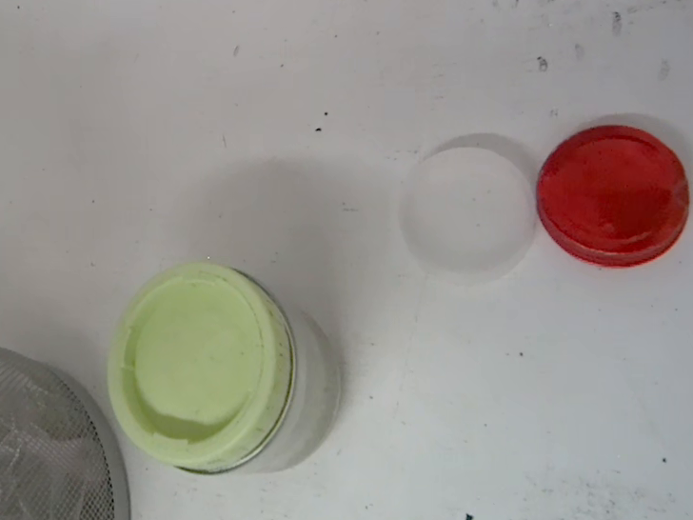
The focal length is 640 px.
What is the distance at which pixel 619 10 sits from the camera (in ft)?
1.255

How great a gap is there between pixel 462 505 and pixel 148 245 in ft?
0.736

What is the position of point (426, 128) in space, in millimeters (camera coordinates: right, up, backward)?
(42, 72, -388)

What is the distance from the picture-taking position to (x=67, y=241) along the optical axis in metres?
0.422

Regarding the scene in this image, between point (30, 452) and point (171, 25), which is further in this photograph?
point (171, 25)

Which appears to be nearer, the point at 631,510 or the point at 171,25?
the point at 631,510

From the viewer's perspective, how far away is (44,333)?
0.408 metres

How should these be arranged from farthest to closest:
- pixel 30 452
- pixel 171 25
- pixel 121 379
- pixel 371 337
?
pixel 171 25 → pixel 371 337 → pixel 30 452 → pixel 121 379

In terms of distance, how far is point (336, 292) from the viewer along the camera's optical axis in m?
0.375

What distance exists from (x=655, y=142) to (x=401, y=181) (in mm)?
118

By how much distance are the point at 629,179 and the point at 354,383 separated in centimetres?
16.2

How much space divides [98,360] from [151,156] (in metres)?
0.134

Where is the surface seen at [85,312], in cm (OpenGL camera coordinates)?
(-17.4, -3.4, -40.5)

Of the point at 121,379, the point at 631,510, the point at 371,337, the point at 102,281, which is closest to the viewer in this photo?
the point at 121,379

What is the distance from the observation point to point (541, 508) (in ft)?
1.093

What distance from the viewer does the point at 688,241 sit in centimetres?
34.8

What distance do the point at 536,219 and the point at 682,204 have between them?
0.059 m

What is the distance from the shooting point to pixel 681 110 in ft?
1.194

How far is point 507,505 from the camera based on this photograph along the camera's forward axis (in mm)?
336

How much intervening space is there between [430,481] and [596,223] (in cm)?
14.0

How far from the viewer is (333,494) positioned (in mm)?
351

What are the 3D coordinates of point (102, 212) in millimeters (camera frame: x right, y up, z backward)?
(-170, 30, -421)

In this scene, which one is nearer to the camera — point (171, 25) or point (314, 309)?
point (314, 309)
